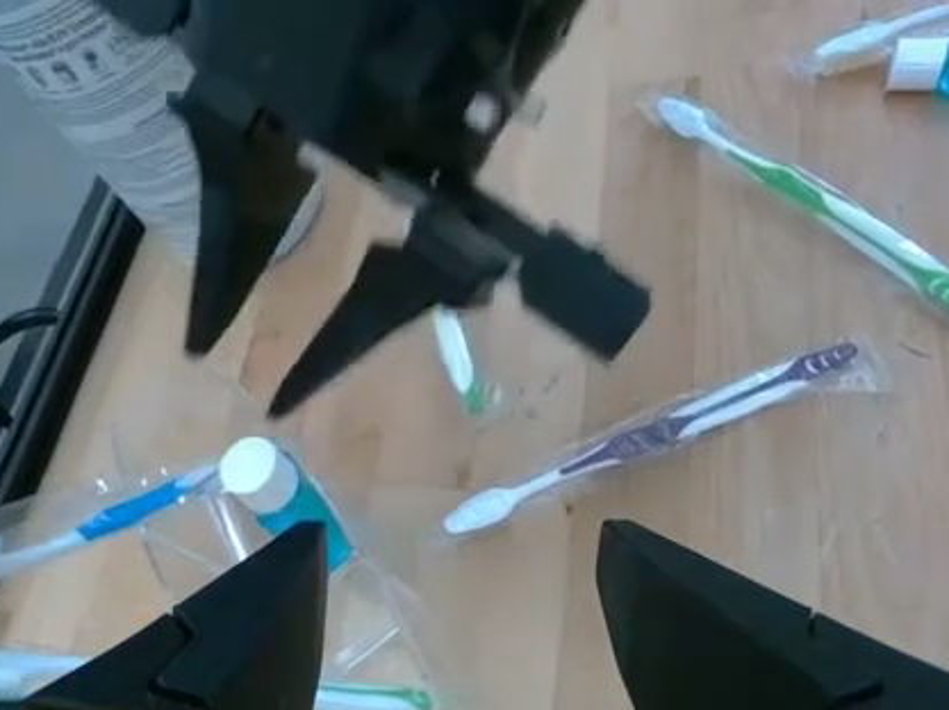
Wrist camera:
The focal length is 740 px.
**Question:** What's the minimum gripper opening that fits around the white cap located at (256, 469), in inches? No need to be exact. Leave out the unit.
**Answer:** 1

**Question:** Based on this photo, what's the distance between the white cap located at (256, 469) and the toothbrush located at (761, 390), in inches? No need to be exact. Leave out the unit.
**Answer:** 8

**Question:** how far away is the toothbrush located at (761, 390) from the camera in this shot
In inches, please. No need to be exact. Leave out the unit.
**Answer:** 12

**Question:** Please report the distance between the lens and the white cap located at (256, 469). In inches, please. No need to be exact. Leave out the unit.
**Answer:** 10

